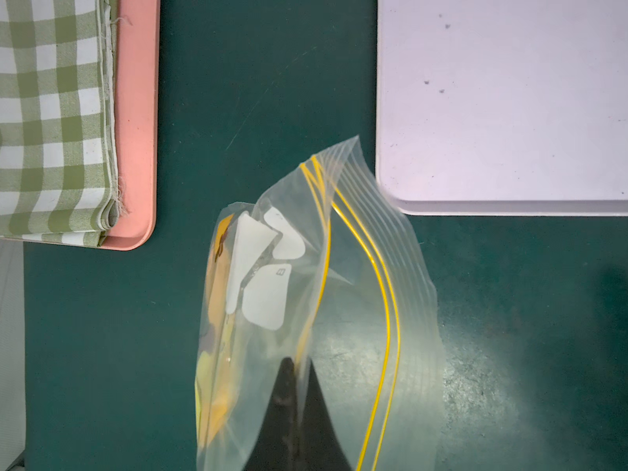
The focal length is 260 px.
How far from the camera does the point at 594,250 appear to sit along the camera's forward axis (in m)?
0.24

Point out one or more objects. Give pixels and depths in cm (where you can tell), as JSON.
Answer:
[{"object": "green mat", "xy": [247, 102], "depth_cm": 24.7}, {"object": "clear resealable bag", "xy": [362, 285]}, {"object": "pink tray", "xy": [137, 121], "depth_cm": 25.3}]

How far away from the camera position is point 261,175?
252 millimetres

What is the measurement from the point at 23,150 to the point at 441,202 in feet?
1.41

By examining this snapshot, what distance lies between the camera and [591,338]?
0.795ft

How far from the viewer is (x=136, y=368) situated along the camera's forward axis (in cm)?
27.9

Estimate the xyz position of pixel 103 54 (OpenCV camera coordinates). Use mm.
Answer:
(-212, -171, 244)

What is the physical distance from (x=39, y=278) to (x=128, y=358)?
0.450ft

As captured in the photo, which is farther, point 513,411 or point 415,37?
point 513,411

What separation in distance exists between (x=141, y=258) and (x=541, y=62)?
0.40m

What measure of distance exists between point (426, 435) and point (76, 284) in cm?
38.8

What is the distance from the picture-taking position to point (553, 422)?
25.0 cm

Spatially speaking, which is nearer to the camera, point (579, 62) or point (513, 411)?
point (579, 62)

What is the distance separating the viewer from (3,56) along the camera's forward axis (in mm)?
248

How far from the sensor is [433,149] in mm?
236

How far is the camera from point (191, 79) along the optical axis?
0.25 m

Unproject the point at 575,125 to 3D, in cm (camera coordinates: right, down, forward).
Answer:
(21.0, -8.4, 22.8)
